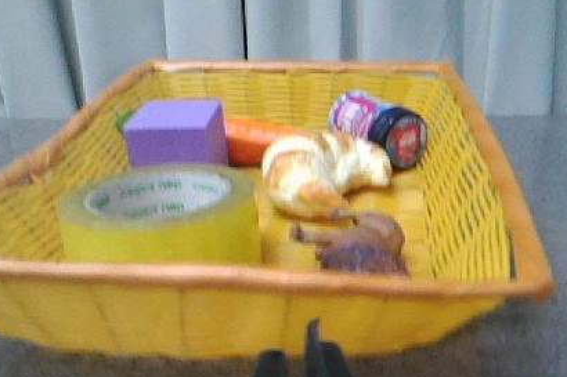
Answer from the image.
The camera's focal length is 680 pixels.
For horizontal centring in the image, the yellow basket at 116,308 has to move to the right.
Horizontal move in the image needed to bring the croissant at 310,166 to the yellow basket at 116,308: left.
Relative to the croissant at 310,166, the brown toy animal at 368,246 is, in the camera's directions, 27 mm right, 49 mm down and 112 mm back.
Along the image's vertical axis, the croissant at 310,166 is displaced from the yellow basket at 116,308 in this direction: up.
